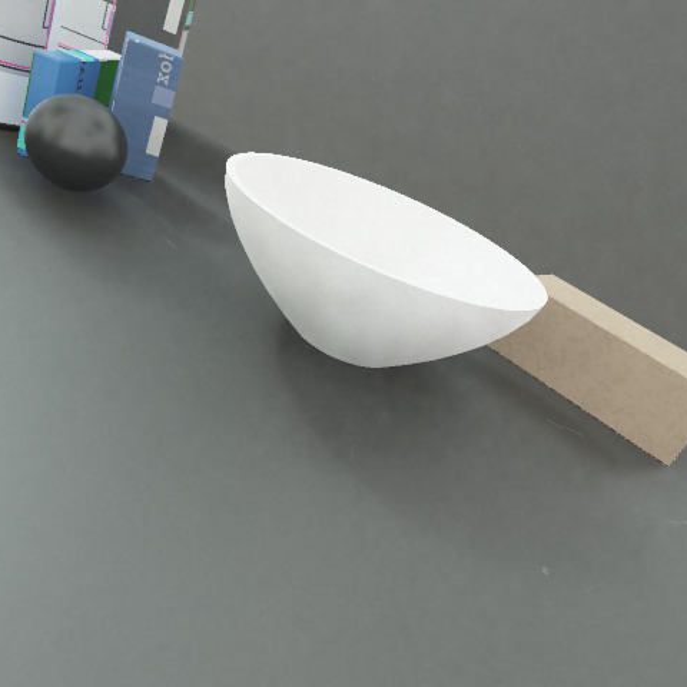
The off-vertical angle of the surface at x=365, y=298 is 27 deg.
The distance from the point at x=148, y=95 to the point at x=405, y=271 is 15.2 cm.
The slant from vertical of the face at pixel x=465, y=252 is 25 deg.
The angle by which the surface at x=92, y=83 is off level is 90 deg.
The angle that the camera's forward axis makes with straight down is 66 deg.
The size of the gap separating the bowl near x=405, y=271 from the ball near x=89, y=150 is 6.2 cm.
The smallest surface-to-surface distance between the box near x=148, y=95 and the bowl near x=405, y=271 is 8.6 cm.
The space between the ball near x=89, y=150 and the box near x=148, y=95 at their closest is 2.2 cm.
